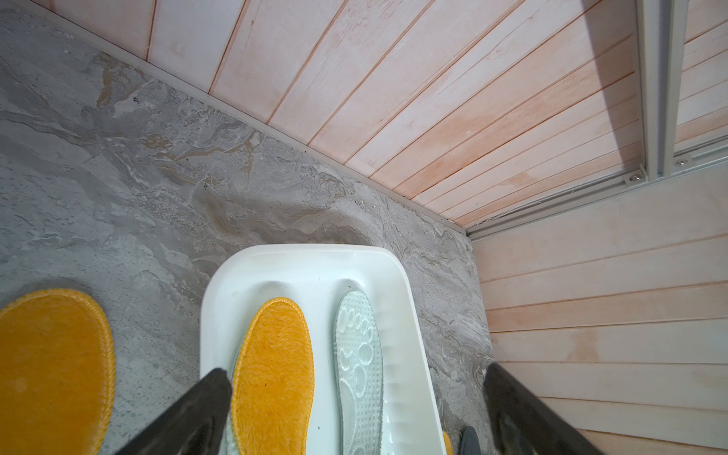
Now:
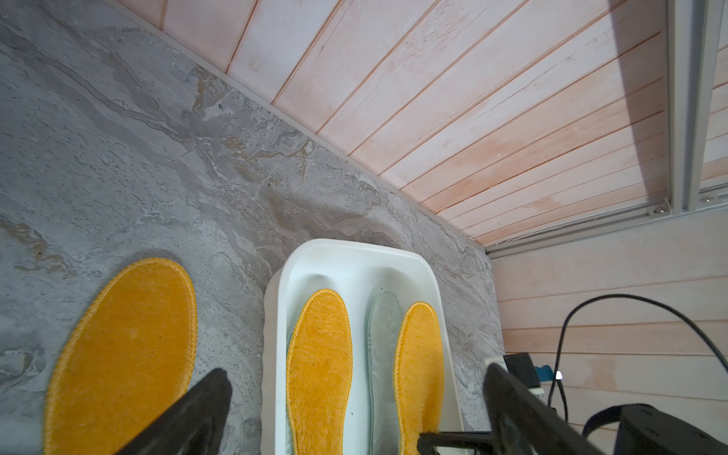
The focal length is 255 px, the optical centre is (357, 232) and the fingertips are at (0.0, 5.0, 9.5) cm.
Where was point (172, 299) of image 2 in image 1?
[76, 335]
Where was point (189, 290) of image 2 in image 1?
[100, 321]
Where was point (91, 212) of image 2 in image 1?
out of view
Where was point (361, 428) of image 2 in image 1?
[329, 443]
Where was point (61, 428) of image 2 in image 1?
out of view
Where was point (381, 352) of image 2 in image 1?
[350, 355]
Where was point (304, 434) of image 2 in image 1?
out of view
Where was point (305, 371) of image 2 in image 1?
[255, 394]
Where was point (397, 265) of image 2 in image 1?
[363, 262]
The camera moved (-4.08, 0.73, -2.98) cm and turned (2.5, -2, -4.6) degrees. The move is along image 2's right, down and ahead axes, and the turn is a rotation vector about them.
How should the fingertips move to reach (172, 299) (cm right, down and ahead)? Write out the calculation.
In image 1: (76, 335)
Lens distortion: small
Without the rotation = (76, 335) rotated by (-2.5, 2, 4.6) degrees = (83, 322)
Shift in x = 83 - 172 = -89 px
Pixels from centre = 83 - 357 = -274 px
Depth = (focal length * move right - pixels from centre * move ahead) / shift = (255 * (-4.08) - (-274) * (-2.98)) / (-89) = (-1040.4 - 816.52) / (-89) = -1856.92 / (-89) = 20.9 cm
Right of the camera ≈ -15.1 cm
Down from the camera ≈ 5.1 cm
From the fingertips = (right, down, depth) - fingertips = (-15.1, 5.1, 20.9) - (0.0, 5.0, 9.5) = (-15.1, 0.1, 11.4) cm
Between the fingers? no
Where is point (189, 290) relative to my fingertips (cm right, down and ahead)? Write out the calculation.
In image 1: (100, 321)
Lens distortion: small
Without the rotation = (100, 321) rotated by (-2.5, 2, 4.6) degrees = (107, 310)
Shift in x = 107 - 189 = -82 px
Pixels from centre = 107 - 357 = -250 px
Depth = (focal length * move right - pixels from centre * move ahead) / shift = (255 * (-4.08) - (-250) * (-2.98)) / (-82) = (-1040.4 - 745) / (-82) = -1785.4 / (-82) = 21.8 cm
Right of the camera ≈ -14.4 cm
Down from the camera ≈ 4.6 cm
From the fingertips = (right, down, depth) - fingertips = (-14.4, 4.6, 21.8) - (0.0, 5.0, 9.5) = (-14.4, -0.4, 12.3) cm
Between the fingers? no
